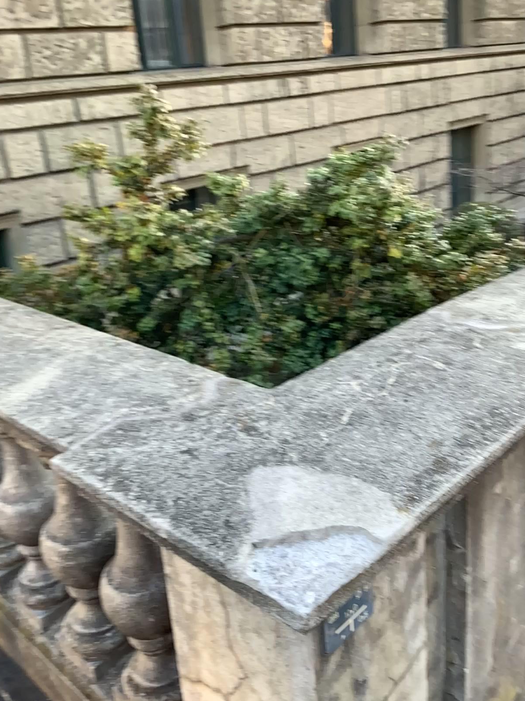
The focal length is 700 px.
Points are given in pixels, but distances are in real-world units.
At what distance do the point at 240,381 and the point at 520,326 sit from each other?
602mm

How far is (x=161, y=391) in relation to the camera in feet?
4.16

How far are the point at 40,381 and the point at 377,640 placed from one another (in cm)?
78

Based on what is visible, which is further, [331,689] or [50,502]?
[50,502]

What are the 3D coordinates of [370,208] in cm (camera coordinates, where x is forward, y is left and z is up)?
(264, -42, 54)

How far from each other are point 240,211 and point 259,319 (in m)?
0.51

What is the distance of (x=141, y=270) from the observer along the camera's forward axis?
2811 millimetres

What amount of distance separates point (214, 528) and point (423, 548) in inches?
18.3

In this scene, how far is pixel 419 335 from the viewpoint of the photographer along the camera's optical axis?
4.68ft

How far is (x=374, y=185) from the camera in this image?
2601mm

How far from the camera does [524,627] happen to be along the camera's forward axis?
162 cm

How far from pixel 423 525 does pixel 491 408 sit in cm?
23

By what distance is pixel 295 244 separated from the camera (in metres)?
2.98

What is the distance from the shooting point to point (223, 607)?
1.12m

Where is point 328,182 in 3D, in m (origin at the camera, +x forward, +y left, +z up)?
(2.73, -0.26, 0.67)

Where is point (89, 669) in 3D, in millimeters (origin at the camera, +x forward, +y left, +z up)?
(1846, 446, -822)

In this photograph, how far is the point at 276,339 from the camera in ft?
9.29

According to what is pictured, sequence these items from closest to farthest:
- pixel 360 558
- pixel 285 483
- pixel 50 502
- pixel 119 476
1. pixel 360 558
2. pixel 285 483
3. pixel 119 476
4. pixel 50 502

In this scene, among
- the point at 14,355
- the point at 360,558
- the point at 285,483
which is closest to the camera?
the point at 360,558

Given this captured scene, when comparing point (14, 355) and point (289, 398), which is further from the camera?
point (14, 355)

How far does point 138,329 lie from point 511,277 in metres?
1.51

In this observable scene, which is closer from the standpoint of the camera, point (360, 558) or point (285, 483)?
point (360, 558)

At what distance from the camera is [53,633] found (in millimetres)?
1964
